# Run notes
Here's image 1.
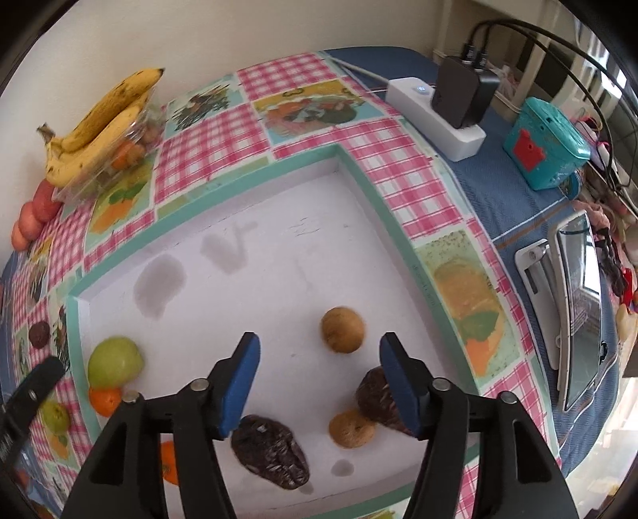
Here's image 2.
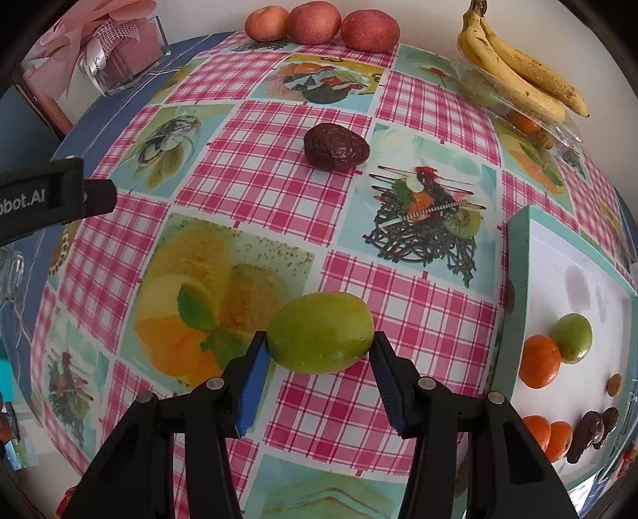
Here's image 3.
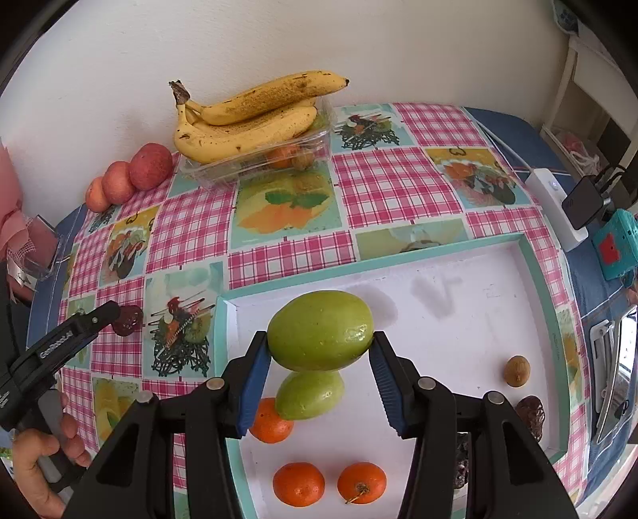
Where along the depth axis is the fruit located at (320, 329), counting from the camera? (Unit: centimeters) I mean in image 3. 10.3 centimetres
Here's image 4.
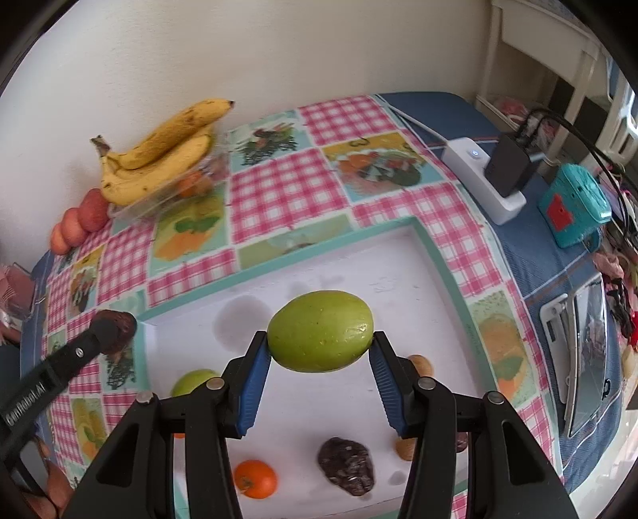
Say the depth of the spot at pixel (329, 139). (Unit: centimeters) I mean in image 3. 23.7 centimetres
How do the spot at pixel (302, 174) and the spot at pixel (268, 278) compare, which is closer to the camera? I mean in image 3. the spot at pixel (268, 278)
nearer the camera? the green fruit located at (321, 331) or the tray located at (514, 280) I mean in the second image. the green fruit
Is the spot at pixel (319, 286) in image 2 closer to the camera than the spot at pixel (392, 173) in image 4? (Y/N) Y
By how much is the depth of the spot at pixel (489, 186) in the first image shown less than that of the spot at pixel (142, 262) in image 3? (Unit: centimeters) 7.8 centimetres
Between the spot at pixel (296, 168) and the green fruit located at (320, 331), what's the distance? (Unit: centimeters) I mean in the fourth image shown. 23.8 centimetres
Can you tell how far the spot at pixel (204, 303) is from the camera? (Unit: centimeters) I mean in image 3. 22.8 centimetres
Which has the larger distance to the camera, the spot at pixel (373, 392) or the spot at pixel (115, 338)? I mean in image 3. the spot at pixel (115, 338)
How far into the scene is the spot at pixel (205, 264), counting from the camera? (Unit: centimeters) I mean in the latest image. 23.8 centimetres
